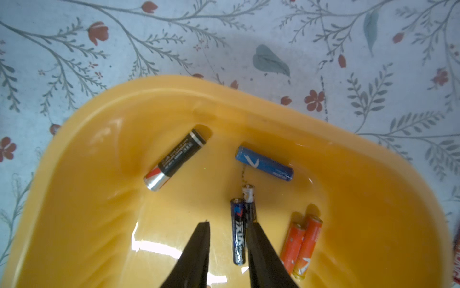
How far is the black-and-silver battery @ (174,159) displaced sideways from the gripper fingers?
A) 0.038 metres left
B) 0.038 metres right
A

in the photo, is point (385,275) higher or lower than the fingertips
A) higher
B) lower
B

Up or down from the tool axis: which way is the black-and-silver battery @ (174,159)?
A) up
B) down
A

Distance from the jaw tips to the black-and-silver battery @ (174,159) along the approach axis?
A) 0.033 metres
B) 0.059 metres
A

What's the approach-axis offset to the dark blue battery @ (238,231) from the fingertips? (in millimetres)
14 millimetres

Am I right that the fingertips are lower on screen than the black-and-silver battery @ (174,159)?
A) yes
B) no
A

